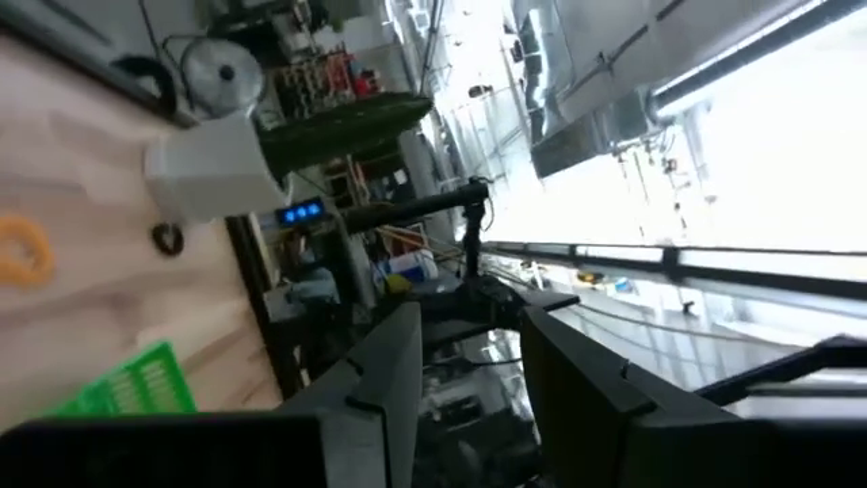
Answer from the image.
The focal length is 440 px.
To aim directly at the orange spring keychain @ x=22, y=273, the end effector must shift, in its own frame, down.
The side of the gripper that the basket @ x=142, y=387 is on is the left.
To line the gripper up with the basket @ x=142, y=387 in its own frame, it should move 26.2cm to the left and 18.3cm down.
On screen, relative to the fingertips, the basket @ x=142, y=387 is lower.
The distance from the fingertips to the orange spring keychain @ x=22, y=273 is 38.8cm.
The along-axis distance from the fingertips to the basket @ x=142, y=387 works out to 21.0cm.
